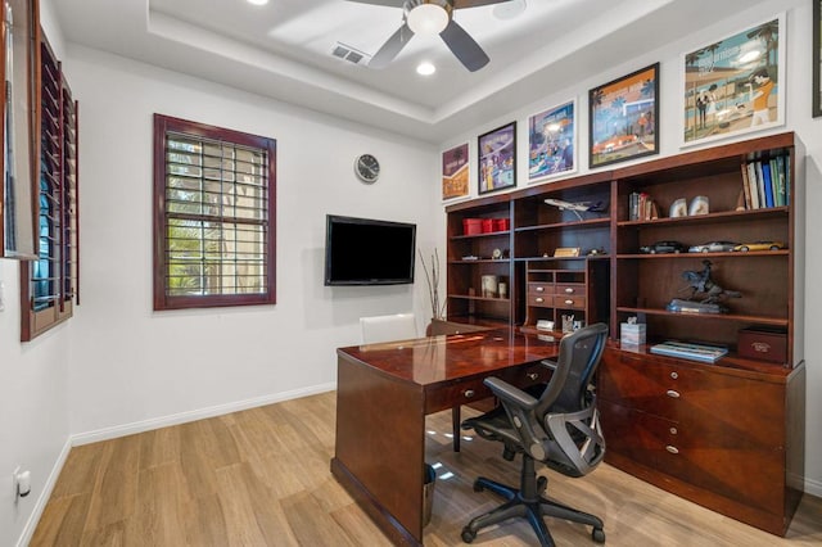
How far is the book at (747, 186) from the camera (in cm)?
216.2
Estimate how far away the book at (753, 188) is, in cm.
212.5
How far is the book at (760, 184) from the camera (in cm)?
209.8
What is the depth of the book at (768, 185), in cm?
207.2
